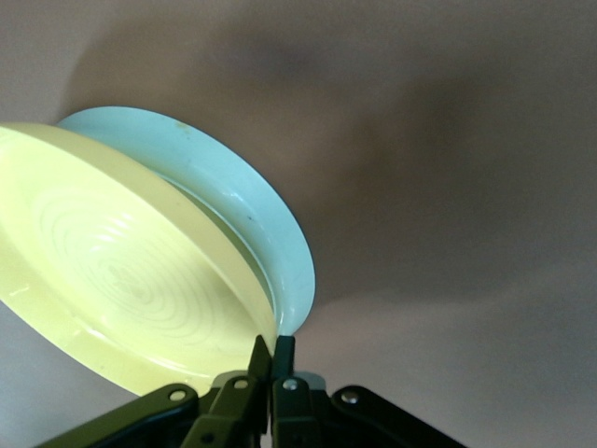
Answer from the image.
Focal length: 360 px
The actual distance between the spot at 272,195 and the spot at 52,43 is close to 11.9 cm.
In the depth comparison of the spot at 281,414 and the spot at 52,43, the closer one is the spot at 281,414.
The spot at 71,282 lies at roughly 19.5 cm from the camera.
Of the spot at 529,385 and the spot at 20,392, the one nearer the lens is the spot at 529,385.
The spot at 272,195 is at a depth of 17.2 cm.
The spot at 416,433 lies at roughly 9.3 cm from the camera.
